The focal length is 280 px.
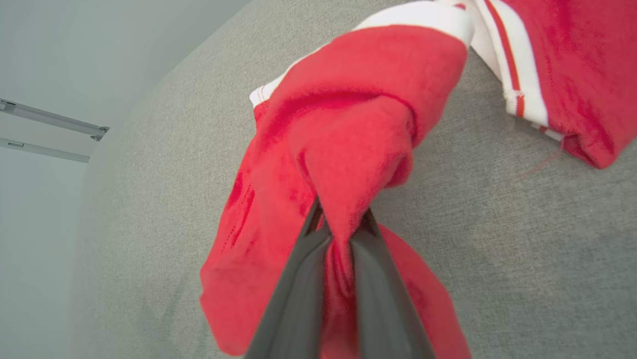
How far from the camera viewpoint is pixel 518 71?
0.446ft

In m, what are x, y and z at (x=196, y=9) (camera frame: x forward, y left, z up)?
(0.644, 0.286, 0.401)

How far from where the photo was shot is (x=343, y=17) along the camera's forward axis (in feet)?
0.800

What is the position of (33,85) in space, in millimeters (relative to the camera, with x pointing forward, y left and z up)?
(812, 853, 280)

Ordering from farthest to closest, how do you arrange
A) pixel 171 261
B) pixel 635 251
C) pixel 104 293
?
pixel 104 293 → pixel 171 261 → pixel 635 251

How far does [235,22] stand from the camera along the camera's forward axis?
1.206 ft

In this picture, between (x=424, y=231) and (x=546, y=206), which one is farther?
(x=424, y=231)

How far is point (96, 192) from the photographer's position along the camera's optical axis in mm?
518

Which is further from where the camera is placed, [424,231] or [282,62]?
[282,62]

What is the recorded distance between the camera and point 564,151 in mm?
138

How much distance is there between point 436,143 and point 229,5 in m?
0.671

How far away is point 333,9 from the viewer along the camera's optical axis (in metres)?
0.254

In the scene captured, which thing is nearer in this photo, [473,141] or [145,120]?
[473,141]

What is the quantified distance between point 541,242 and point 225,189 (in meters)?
0.255

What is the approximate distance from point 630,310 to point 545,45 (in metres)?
0.134

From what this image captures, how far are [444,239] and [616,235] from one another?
3.15 inches

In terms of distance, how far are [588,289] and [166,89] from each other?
0.523 meters

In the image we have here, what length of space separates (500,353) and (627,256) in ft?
0.259

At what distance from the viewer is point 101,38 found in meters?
0.691

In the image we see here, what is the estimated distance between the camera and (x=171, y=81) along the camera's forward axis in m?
0.436

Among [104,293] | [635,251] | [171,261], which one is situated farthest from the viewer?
[104,293]

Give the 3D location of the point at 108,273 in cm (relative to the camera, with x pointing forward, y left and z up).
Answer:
(41.5, 30.9, -13.8)

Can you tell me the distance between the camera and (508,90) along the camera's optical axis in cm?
13.6
